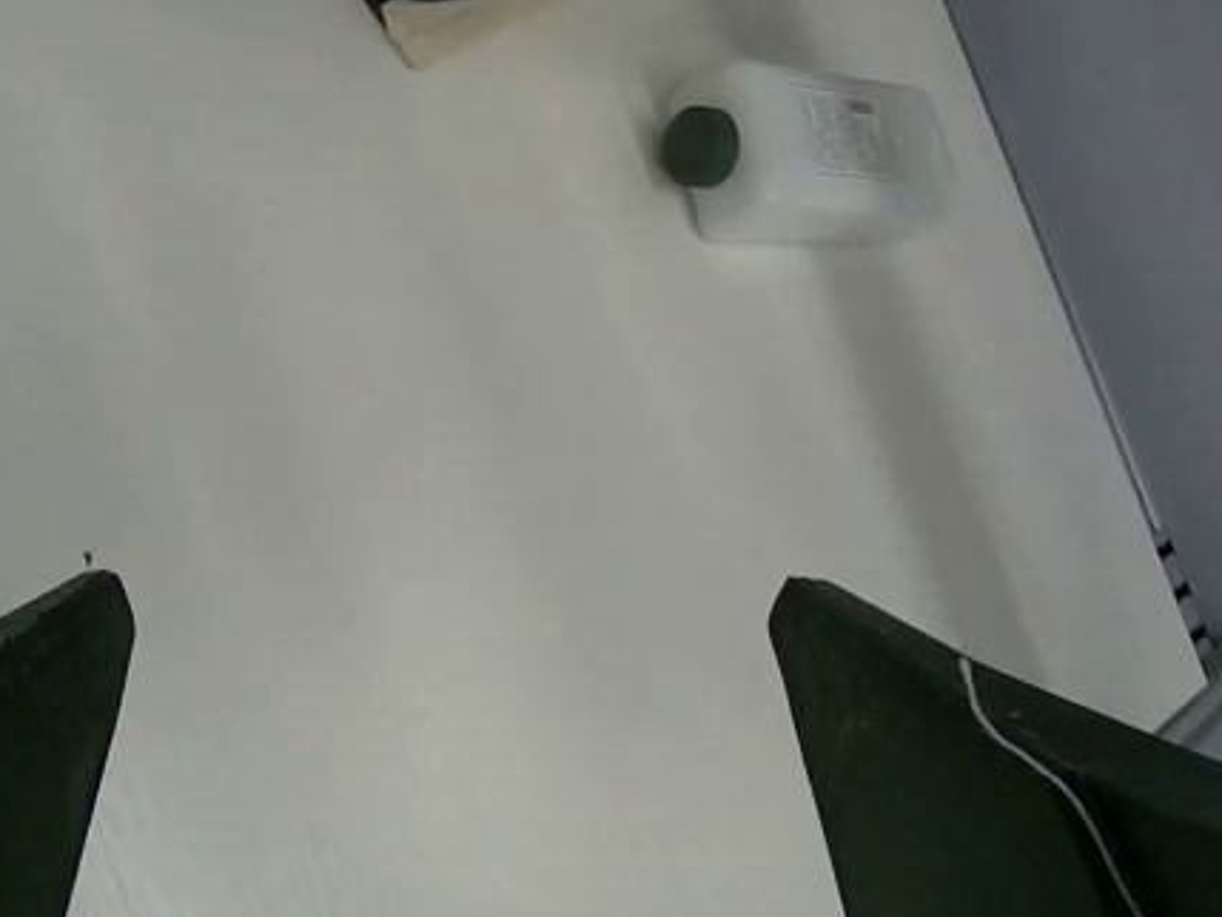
Would a 3 cm slot accommodate the bottle widthwise? (Y/N)
=> N
